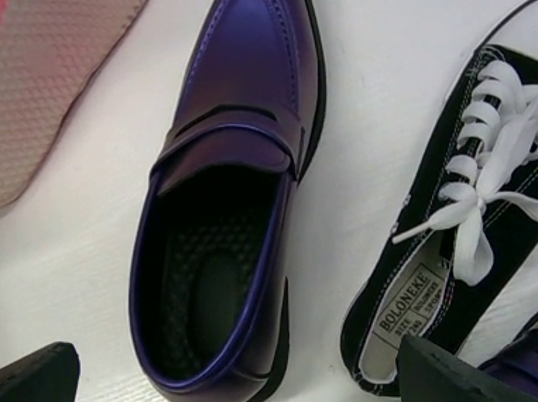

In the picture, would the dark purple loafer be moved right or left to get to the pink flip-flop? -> left
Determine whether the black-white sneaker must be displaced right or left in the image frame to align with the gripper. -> left
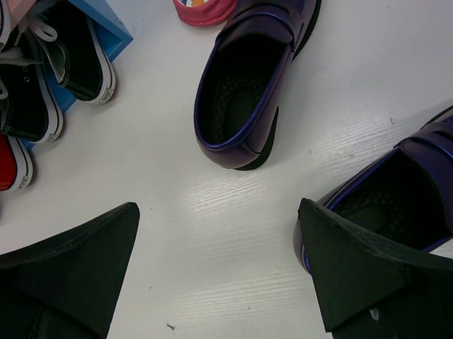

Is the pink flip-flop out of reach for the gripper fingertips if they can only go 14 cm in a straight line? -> yes
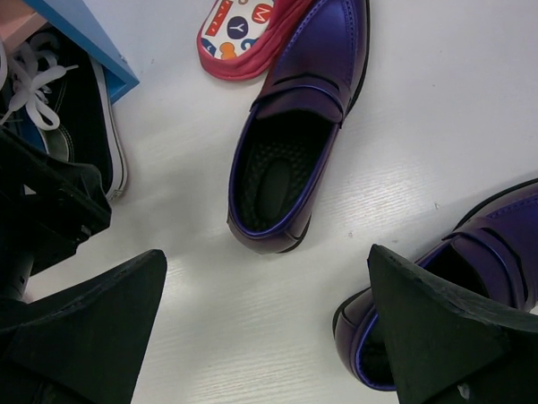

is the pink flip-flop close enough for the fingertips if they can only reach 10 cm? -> no
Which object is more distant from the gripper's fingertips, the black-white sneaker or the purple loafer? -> black-white sneaker
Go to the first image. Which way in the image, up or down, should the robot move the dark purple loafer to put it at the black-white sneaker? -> up
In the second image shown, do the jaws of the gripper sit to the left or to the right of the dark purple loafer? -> left
